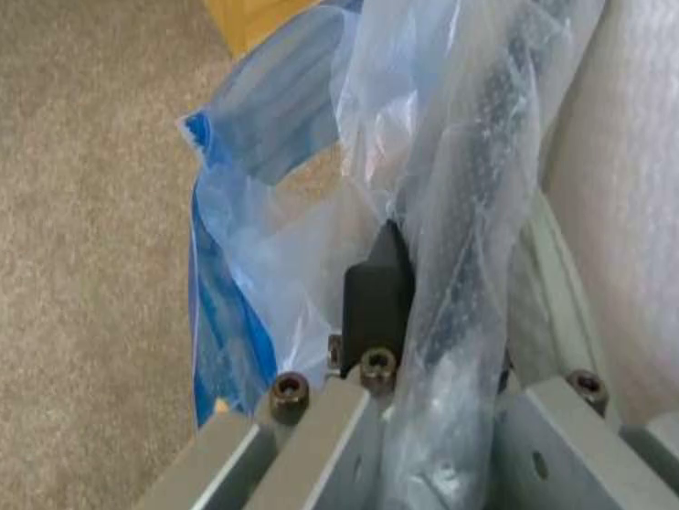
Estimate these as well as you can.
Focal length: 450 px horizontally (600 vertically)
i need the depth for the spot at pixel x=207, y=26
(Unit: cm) 54.6 cm or so.
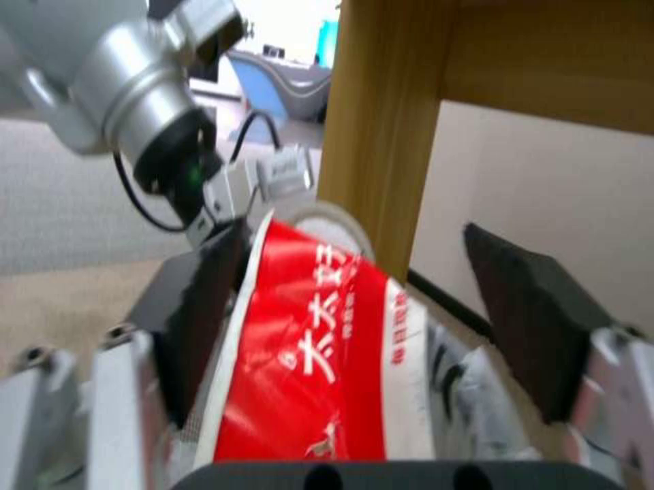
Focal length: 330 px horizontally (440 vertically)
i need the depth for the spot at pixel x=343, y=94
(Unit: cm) 78.6 cm or so.
